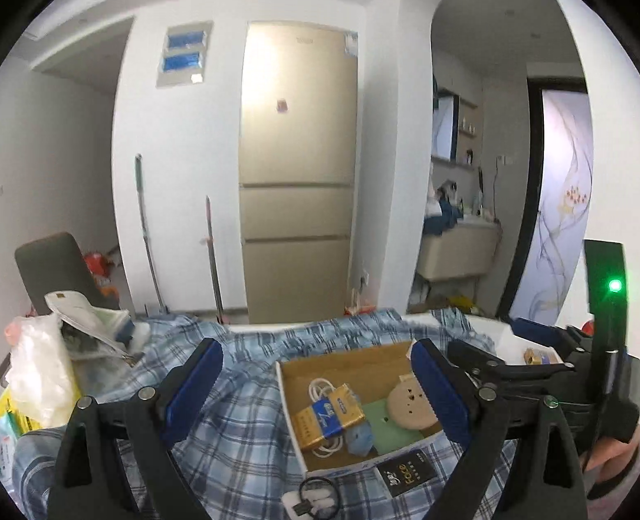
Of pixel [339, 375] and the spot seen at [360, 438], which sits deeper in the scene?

pixel [339, 375]

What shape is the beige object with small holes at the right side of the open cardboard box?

round

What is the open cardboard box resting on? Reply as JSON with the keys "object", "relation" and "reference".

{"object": "open cardboard box", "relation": "on", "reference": "plaid cloth"}

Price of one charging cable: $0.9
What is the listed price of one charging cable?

$0.9

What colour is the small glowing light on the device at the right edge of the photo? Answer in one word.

Green

